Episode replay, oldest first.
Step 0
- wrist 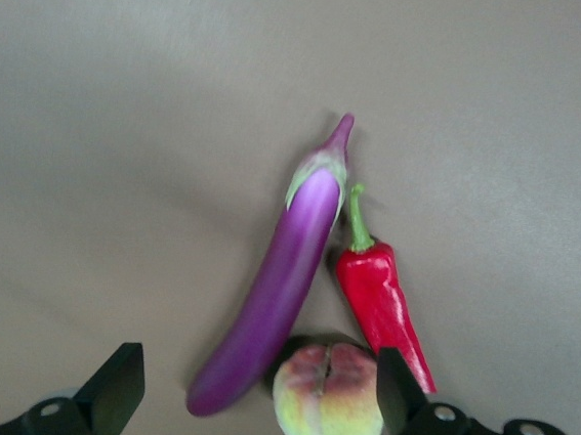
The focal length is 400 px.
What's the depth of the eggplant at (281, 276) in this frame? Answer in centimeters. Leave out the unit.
26.8

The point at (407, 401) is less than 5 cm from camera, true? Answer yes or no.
No.

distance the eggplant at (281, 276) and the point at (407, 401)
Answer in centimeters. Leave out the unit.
15.9

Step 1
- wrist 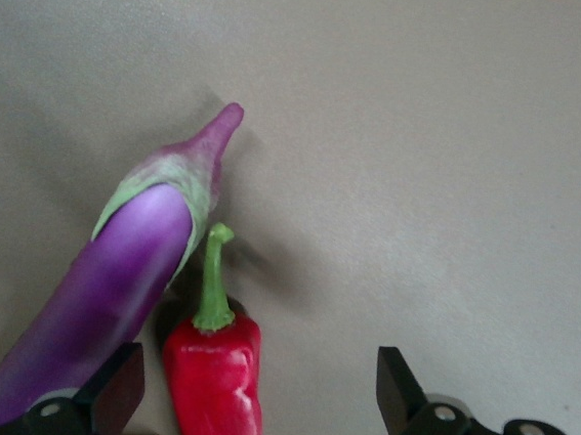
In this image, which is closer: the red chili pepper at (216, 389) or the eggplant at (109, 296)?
eggplant

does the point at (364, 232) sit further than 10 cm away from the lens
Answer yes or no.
Yes.

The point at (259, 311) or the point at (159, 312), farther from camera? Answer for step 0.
point at (159, 312)

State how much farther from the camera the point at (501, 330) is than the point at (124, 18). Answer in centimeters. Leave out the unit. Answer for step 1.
5.1

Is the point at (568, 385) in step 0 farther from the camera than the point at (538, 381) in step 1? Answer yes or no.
Yes.

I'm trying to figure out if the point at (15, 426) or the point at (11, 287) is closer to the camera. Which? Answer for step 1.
point at (15, 426)

